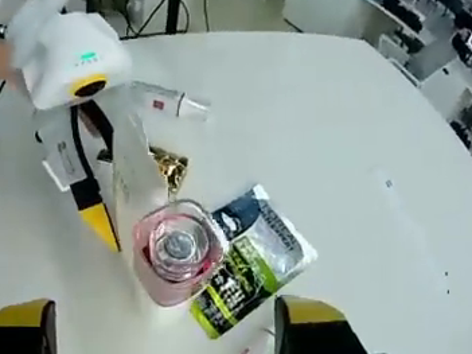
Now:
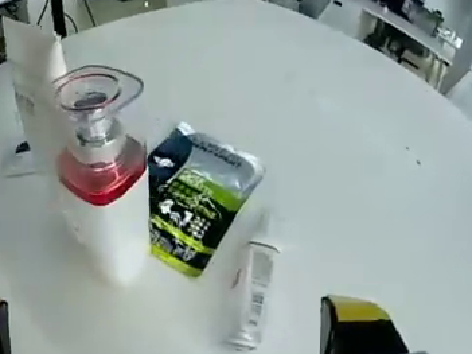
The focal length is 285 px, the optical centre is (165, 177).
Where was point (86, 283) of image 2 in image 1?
[124, 310]
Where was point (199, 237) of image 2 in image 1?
[231, 306]
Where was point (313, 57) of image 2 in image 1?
[404, 140]
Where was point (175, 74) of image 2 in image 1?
[271, 122]
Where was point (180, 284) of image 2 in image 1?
[200, 340]
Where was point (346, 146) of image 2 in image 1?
[393, 256]
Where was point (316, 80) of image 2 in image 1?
[397, 170]
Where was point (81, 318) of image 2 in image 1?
[109, 336]
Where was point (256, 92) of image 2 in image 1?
[338, 169]
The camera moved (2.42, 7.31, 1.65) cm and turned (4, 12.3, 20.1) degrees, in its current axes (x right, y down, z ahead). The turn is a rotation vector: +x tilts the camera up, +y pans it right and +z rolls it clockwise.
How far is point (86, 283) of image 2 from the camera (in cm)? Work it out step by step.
Match in image 1: (124, 310)
Lens distortion: too large to triangulate
Depth ≈ 21.8 cm
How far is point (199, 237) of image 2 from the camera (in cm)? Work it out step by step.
Match in image 1: (231, 306)
Lens distortion: too large to triangulate
Depth ≈ 24.7 cm
